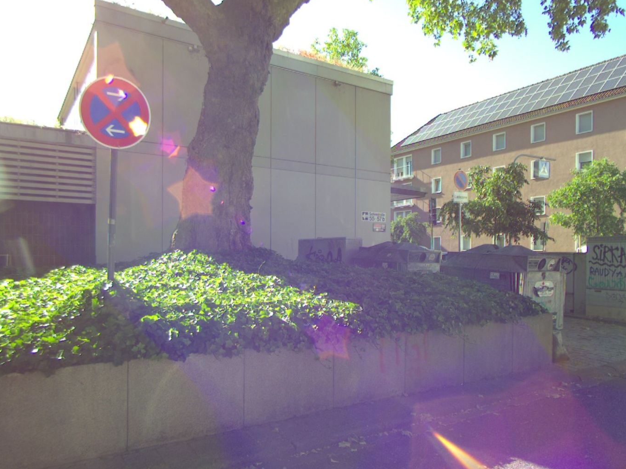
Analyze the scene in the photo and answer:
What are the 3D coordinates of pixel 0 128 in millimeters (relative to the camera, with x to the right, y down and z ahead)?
(-6955, -2282, 9689)

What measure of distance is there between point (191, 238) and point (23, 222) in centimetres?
586

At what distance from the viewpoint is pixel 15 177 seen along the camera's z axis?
32.6ft

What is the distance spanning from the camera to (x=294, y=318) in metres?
4.28

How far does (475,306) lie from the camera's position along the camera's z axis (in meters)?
5.92

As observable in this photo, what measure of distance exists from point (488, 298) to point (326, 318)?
266cm

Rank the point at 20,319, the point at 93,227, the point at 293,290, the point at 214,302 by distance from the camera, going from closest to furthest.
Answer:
1. the point at 20,319
2. the point at 214,302
3. the point at 293,290
4. the point at 93,227

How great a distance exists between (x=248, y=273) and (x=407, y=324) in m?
1.96

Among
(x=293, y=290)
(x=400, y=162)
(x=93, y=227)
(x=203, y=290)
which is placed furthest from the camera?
(x=400, y=162)

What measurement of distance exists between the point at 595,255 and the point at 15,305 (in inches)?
472

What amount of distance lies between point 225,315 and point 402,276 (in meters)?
3.27

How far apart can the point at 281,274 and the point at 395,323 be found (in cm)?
170

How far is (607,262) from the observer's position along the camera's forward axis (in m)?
11.1

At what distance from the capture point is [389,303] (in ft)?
16.9

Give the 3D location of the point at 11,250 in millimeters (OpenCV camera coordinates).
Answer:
(-7362, 375, 10536)

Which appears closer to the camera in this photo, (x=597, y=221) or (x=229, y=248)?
(x=229, y=248)

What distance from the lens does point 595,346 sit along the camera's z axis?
791cm

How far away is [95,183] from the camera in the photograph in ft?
35.2

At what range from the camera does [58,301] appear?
3.58 meters

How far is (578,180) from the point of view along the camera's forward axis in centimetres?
2666

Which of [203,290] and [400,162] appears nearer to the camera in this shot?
[203,290]

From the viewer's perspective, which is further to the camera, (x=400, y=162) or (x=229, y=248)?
(x=400, y=162)

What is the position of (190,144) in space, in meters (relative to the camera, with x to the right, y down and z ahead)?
(-2.14, -1.52, 7.87)
